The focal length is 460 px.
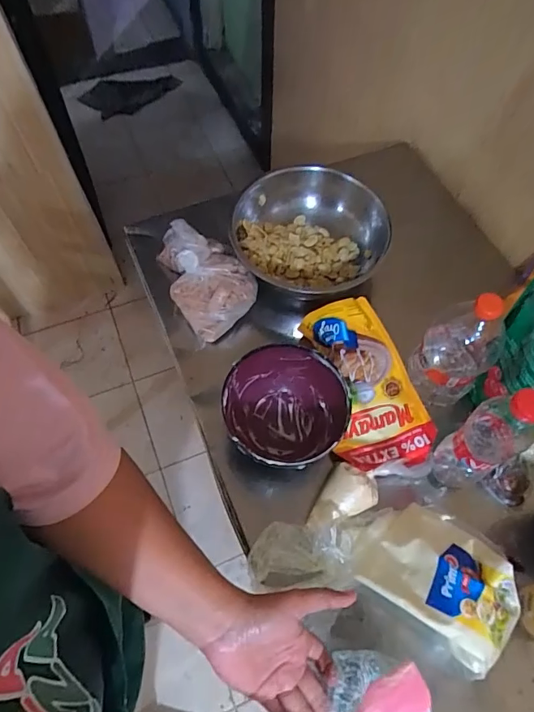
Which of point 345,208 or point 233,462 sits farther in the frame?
point 345,208

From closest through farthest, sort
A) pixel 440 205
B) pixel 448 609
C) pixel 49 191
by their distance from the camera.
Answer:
1. pixel 448 609
2. pixel 440 205
3. pixel 49 191

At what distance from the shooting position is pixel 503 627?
0.465 metres

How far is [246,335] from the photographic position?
750 mm

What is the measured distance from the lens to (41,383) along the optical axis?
29.5cm

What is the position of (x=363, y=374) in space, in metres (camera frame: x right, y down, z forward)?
(0.146, 0.028, 0.694)

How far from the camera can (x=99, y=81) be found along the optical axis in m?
2.271

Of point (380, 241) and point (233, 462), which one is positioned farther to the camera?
point (380, 241)

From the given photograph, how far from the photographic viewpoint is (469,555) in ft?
1.690

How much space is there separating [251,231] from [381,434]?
0.403 metres

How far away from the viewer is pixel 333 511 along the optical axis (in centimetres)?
58.3

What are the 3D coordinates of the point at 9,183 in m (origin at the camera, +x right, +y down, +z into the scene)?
(-0.675, -0.452, 1.198)

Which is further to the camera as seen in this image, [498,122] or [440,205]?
[440,205]

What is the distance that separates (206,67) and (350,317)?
2210 mm

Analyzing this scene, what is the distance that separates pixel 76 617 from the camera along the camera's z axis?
35.4cm

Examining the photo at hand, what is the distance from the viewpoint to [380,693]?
411 mm

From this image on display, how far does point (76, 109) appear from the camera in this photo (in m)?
2.211

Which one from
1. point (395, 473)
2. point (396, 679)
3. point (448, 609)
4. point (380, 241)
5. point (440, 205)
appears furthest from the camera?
point (440, 205)

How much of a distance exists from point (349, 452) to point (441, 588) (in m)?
0.199

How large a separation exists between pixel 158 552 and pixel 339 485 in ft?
0.928

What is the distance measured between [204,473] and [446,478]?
2.789 ft

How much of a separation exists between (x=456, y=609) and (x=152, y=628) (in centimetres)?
90.8

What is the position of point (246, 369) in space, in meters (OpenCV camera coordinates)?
(-0.029, 0.019, 0.637)
